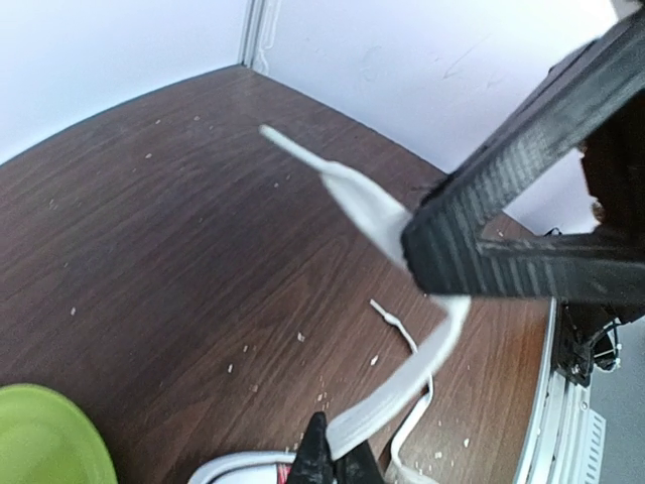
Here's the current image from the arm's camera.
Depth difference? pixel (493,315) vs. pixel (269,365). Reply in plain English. The extra depth of pixel (493,315) over pixel (269,365) is 3.9 in.
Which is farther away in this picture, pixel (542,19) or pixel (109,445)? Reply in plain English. Of pixel (542,19) and pixel (109,445), the one with the larger depth is pixel (542,19).
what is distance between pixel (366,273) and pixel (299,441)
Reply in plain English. The segment joining pixel (366,273) and pixel (299,441) has a length of 7.2 in.
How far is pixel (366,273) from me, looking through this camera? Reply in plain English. The camera is separated from pixel (366,273) by 13.8 in.
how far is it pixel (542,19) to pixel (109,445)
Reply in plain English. Straight-line distance, pixel (542,19) to pixel (109,445): 27.9 in.
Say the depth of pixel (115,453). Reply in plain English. From the viewpoint of this photo, pixel (115,453) is 7.2 in away.
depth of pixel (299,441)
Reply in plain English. From the viewpoint of this photo, pixel (299,441) is 9.0 in away.
